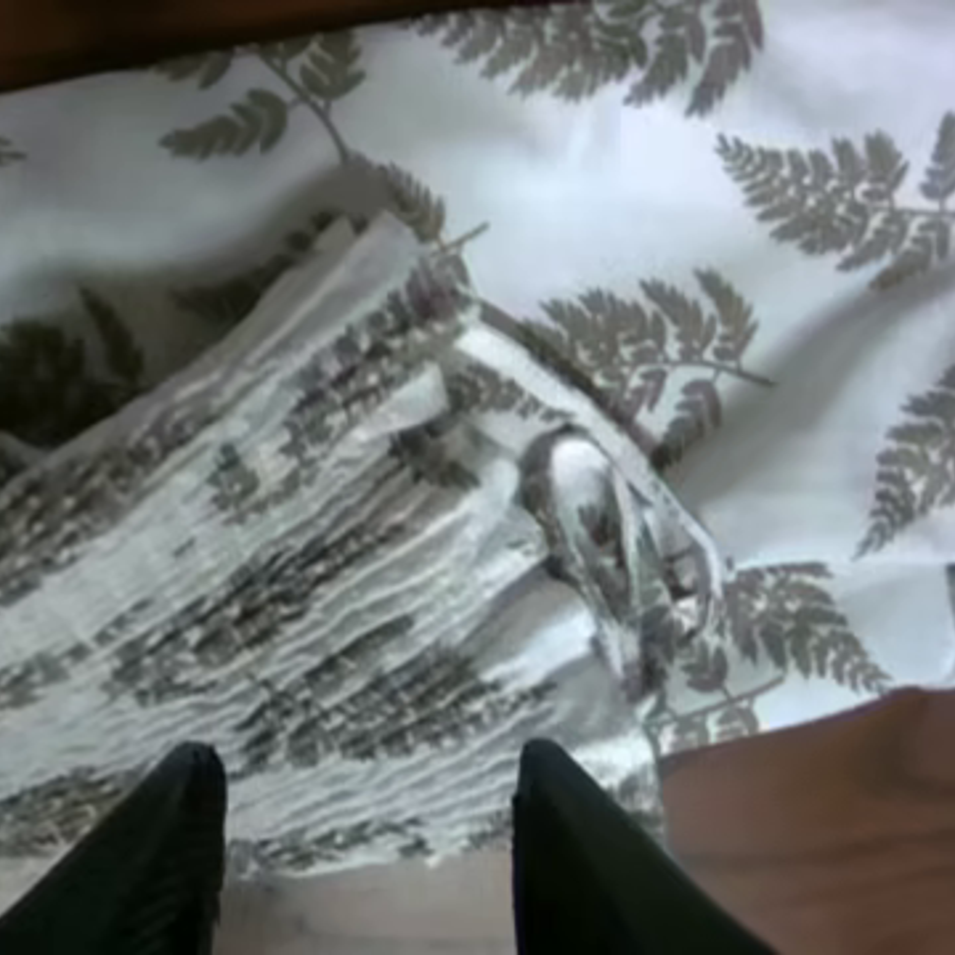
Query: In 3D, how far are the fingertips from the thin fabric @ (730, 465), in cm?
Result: 16.8 centimetres
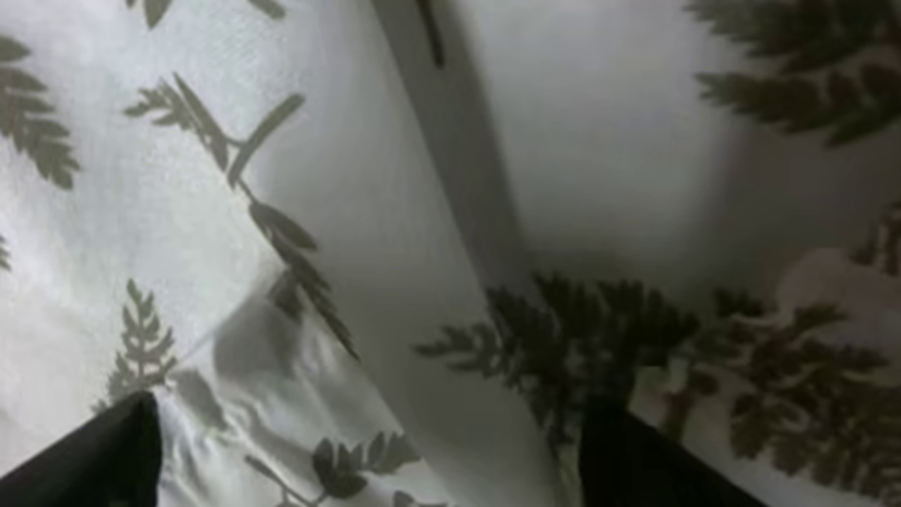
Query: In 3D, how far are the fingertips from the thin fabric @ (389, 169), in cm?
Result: 4.3 centimetres
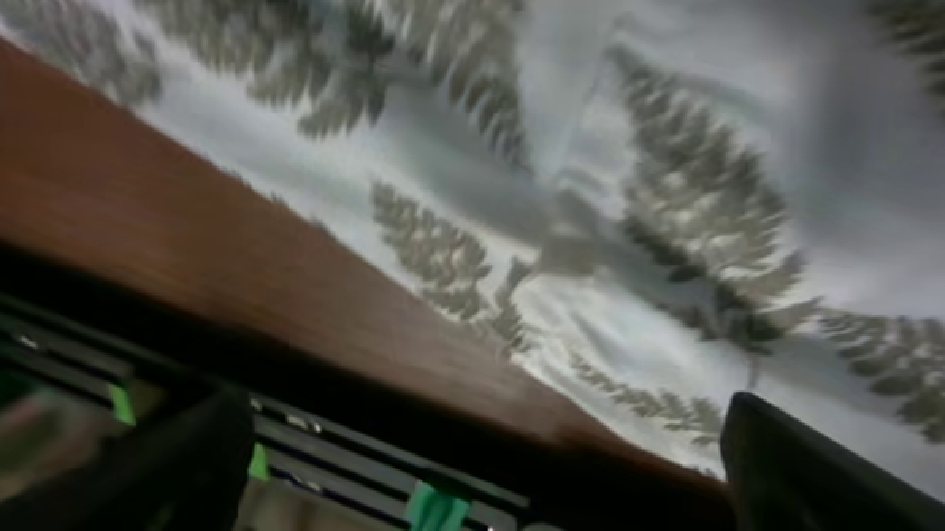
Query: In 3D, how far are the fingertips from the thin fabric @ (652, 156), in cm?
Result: 7.8 centimetres
